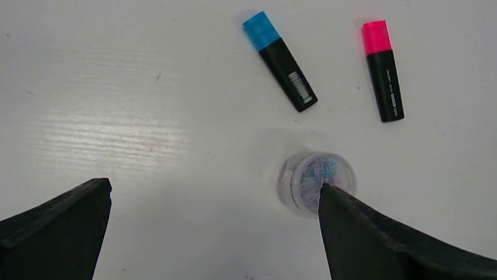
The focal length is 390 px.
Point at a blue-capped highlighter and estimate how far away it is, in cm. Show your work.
Pixel: (268, 42)
Opposite edges: (251, 18), (310, 106)
Size in the image = sqrt((310 - 251)^2 + (106 - 18)^2) = 106 px
Physical size ≈ 10.4 cm
Distance from the camera = focal length * physical size / size in the image = 390 * 10.4 / 106 = 38.3 cm
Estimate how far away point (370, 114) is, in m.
0.405
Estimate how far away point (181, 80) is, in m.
0.375
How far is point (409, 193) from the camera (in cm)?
40.6
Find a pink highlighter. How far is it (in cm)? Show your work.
Pixel: (379, 54)
Opposite edges: (373, 22), (392, 119)
Size in the image = sqrt((392 - 373)^2 + (119 - 22)^2) = 99 px
Physical size ≈ 10.2 cm
Distance from the camera = focal length * physical size / size in the image = 390 * 10.2 / 99 = 40.2 cm
